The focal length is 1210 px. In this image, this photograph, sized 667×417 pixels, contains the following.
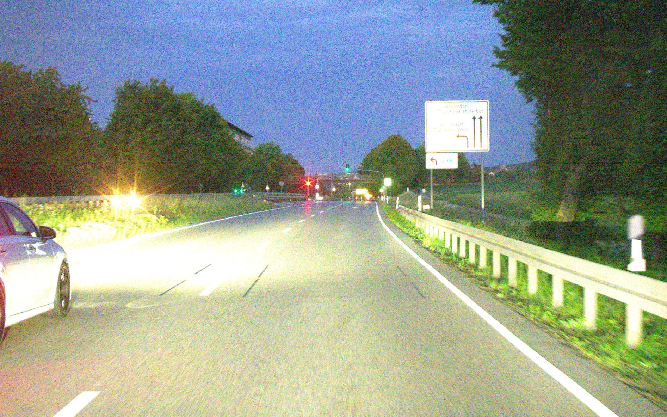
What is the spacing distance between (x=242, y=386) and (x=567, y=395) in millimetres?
2404

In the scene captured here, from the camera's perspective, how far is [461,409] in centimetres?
826

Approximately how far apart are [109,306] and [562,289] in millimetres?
6870

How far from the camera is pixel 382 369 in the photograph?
9990mm

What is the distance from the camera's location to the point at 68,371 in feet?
31.7

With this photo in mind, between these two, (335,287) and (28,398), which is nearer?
(28,398)

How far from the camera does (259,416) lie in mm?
7921

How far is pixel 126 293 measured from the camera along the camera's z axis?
53.8ft

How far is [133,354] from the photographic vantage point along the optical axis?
10.6 m

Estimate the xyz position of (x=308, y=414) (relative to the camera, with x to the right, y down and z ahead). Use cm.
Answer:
(-16, 135, 799)

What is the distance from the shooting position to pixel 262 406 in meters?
8.29

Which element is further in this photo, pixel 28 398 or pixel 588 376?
pixel 588 376

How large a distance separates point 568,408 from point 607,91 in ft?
61.1

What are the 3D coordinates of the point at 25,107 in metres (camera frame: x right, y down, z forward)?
(-20.04, -6.52, 78.56)

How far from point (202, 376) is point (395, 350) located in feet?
7.82

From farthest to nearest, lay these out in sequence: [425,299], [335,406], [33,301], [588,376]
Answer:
[425,299], [33,301], [588,376], [335,406]

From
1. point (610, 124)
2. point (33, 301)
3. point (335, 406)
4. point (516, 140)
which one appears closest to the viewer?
point (335, 406)

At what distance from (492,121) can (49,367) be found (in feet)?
128

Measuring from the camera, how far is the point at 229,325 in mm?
12934

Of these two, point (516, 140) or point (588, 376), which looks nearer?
point (588, 376)

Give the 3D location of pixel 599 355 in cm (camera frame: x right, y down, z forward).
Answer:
(241, 132, 1097)

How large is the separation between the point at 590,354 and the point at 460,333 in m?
1.74

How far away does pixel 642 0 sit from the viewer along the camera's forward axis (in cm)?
2133
